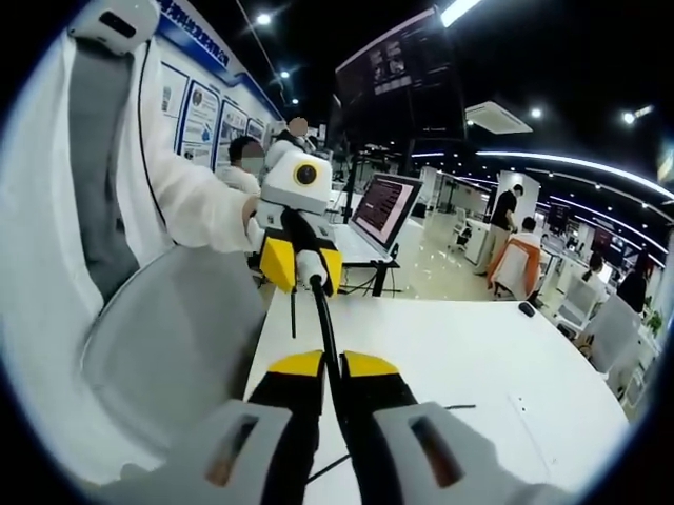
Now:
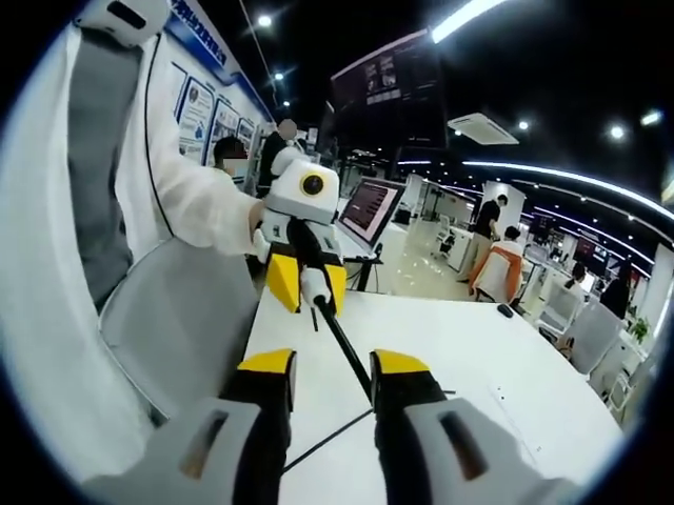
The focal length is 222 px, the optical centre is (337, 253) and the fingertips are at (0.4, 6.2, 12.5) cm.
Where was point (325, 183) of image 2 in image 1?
[319, 173]
